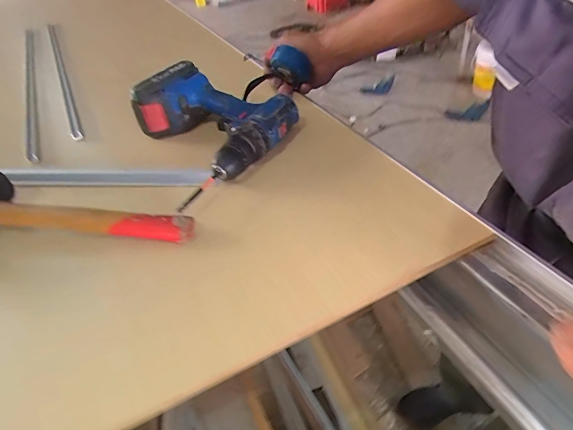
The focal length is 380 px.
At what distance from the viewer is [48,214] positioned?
16.44 inches

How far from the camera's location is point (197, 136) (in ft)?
1.875

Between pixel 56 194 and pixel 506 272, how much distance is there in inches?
21.22

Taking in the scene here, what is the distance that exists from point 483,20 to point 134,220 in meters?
0.363

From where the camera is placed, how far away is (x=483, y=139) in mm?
2070

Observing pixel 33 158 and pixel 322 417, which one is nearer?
pixel 33 158

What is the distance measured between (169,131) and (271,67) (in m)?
0.202

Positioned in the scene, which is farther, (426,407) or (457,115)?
(457,115)

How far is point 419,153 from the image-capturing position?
224.3cm

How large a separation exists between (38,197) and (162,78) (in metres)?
0.237

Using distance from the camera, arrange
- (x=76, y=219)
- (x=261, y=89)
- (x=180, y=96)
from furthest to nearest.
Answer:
(x=261, y=89), (x=180, y=96), (x=76, y=219)

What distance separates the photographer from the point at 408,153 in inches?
88.60

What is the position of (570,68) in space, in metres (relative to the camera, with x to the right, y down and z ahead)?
(0.176, -0.091, 0.233)

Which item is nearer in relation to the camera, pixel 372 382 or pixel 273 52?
pixel 273 52

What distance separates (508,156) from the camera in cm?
36.3

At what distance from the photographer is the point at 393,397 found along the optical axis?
119.5 cm

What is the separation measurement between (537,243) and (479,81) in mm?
2522

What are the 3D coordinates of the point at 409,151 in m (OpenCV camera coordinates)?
(0.738, -0.386, 2.264)

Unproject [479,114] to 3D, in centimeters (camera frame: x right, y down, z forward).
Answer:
(120.7, -62.9, 235.4)

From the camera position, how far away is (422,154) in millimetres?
2229

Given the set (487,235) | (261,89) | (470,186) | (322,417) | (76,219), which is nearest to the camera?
(487,235)

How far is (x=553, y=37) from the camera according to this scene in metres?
0.242

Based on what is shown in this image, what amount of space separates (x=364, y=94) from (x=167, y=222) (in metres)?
2.601
